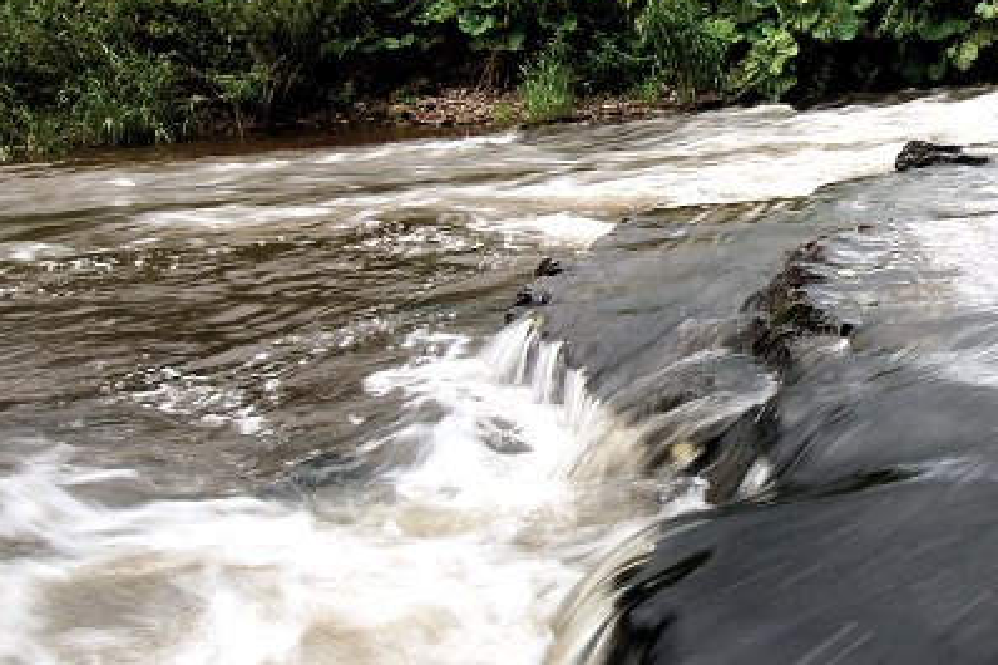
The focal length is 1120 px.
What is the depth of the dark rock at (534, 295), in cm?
391.4
